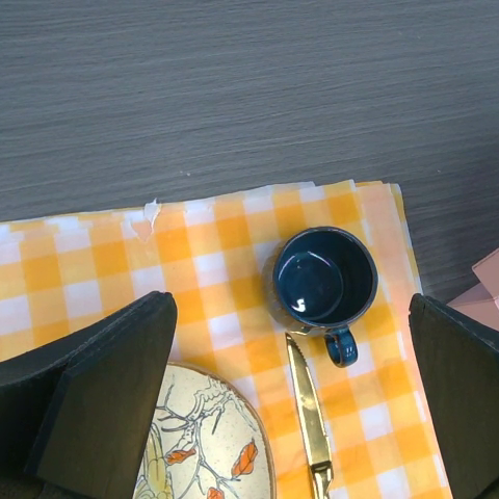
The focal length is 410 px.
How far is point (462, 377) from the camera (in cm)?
10.3
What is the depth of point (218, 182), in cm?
35.6
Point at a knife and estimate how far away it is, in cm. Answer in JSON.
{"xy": [316, 444], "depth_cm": 32.1}
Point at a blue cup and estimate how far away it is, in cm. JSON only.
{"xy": [321, 276], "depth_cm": 34.8}
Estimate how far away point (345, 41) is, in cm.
41.5
